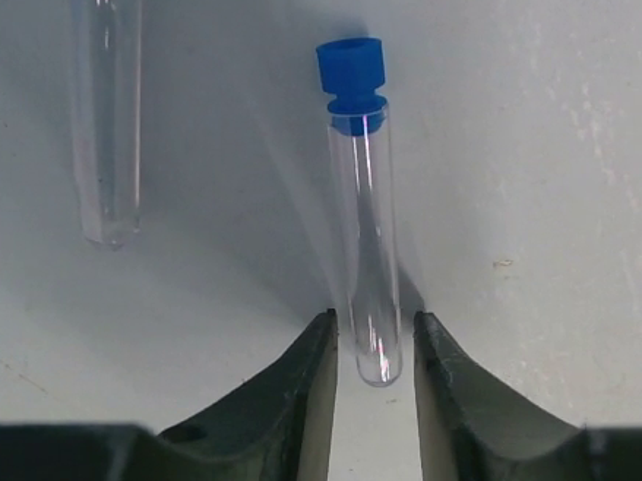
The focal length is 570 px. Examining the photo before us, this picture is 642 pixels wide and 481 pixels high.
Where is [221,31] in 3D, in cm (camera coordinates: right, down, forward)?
(-1.9, -4.1, 11.5)

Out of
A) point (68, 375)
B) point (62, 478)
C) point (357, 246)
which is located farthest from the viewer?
point (68, 375)

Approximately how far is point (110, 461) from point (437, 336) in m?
0.093

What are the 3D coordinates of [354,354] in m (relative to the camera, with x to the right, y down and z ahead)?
(0.009, 0.031, 0.155)

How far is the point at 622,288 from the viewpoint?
5.51 inches

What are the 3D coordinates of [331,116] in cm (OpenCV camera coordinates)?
(0.2, -2.6, 12.2)

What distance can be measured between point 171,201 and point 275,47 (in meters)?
0.043

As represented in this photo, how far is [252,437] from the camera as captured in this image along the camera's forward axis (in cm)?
7.3

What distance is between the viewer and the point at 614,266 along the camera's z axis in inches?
5.39

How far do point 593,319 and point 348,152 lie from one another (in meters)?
0.080

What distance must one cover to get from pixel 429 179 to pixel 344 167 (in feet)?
0.064

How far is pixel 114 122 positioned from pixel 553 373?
0.130 metres

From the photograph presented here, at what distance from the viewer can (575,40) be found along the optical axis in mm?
111

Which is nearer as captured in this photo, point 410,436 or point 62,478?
point 62,478

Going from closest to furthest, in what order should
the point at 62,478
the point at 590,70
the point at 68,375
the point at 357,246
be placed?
the point at 62,478
the point at 590,70
the point at 357,246
the point at 68,375

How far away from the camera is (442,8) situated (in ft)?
0.362

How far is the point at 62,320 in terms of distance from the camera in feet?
0.507

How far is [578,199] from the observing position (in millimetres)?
128

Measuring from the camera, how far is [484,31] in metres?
0.112

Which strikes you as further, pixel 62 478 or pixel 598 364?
pixel 598 364

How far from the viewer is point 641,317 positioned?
0.144 metres

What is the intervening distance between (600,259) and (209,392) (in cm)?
11.2

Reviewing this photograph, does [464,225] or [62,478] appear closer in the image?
[62,478]
